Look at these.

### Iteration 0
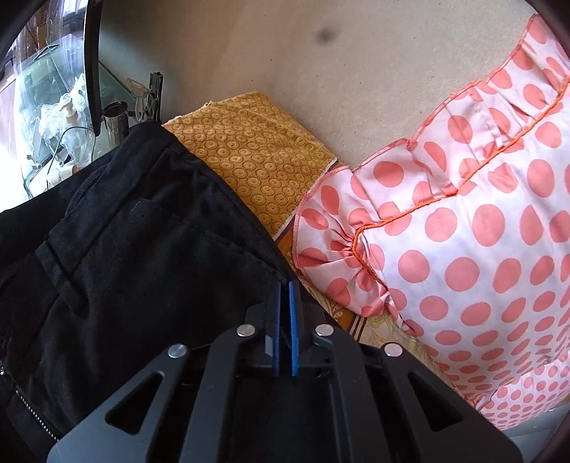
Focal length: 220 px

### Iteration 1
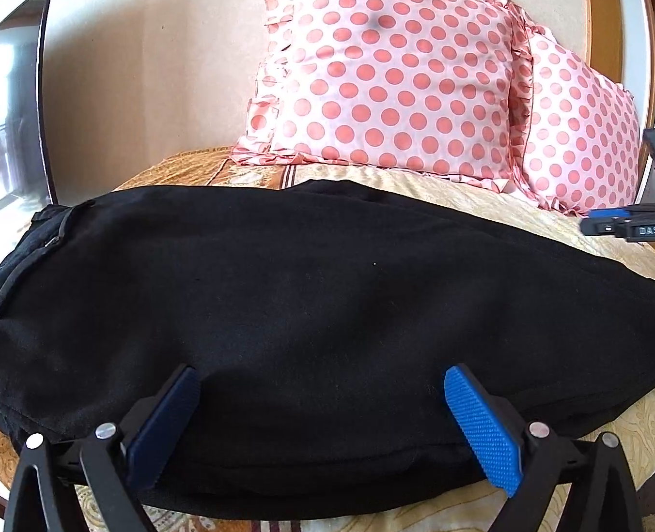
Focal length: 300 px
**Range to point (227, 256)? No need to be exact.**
16 cm

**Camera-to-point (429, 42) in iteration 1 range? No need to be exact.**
37 cm

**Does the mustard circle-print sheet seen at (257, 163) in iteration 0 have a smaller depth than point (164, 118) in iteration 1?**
Yes

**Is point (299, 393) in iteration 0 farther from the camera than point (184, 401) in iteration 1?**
Yes

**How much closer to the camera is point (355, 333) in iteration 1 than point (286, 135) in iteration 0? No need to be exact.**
9 cm

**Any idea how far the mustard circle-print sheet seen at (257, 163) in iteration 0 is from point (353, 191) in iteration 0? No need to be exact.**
9 cm

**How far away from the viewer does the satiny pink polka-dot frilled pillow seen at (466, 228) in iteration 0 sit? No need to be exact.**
12 cm

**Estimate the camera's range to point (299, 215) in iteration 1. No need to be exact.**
19 cm

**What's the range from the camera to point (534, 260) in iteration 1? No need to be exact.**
21 cm

